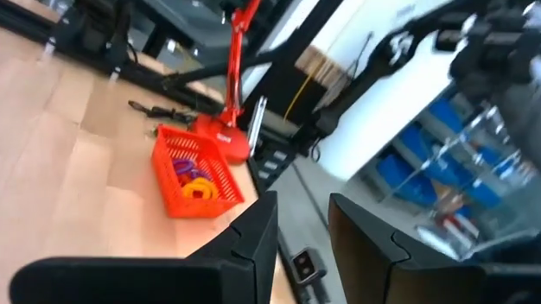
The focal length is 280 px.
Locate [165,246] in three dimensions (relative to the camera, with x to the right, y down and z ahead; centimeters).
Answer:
(-14.8, 13.3, 39.3)

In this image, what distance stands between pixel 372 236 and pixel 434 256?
1.4 centimetres

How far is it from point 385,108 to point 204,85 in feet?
9.454

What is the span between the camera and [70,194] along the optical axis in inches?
14.22

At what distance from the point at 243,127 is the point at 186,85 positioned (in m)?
0.208

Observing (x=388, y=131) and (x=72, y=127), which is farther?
(x=388, y=131)

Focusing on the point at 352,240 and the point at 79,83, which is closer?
the point at 352,240

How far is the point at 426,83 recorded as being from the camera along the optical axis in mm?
3140

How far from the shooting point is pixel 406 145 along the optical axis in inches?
156.17

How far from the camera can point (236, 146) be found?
29.26 inches

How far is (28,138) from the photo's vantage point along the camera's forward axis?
38.8 centimetres

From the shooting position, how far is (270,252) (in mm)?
79

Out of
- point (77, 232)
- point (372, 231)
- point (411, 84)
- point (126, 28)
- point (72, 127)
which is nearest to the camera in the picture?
point (372, 231)

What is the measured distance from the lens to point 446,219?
13.913ft

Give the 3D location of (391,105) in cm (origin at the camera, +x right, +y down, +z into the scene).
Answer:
(142.8, -54.8, 329.2)

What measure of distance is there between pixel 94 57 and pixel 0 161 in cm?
34.5

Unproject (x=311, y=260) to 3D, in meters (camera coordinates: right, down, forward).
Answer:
(0.071, 0.188, 0.480)

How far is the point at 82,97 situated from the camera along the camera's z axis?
21.09 inches

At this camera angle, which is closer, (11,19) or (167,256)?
(167,256)

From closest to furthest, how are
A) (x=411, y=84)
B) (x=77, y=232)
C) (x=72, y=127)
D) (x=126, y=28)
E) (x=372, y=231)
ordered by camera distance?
(x=372, y=231), (x=77, y=232), (x=72, y=127), (x=126, y=28), (x=411, y=84)

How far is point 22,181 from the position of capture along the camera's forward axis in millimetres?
335

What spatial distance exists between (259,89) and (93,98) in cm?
42.1

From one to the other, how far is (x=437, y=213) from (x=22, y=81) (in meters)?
4.956
